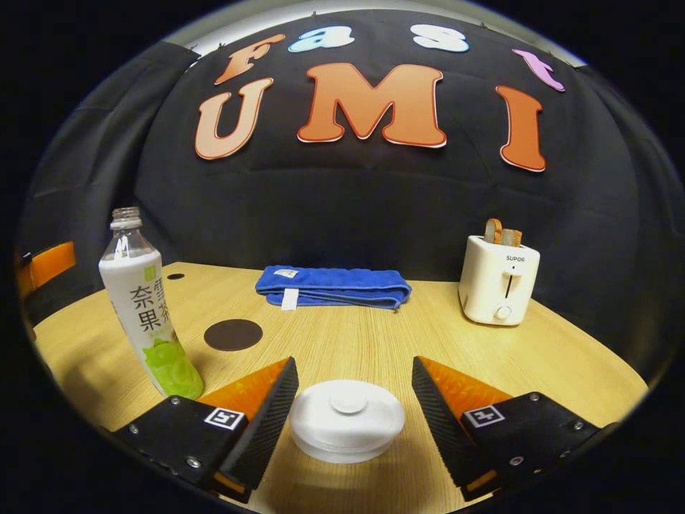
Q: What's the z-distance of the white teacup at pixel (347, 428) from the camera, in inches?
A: Roughly 4.2 in from the viewpoint.
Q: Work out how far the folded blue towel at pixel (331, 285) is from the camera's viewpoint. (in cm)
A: Estimated at 52.2 cm.
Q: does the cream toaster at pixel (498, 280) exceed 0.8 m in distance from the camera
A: no
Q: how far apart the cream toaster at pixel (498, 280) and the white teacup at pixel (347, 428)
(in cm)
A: They're about 37.2 cm apart.
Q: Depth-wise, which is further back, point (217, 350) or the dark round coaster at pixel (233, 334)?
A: That's the dark round coaster at pixel (233, 334).
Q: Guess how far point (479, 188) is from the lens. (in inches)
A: Maybe 20.5 in.
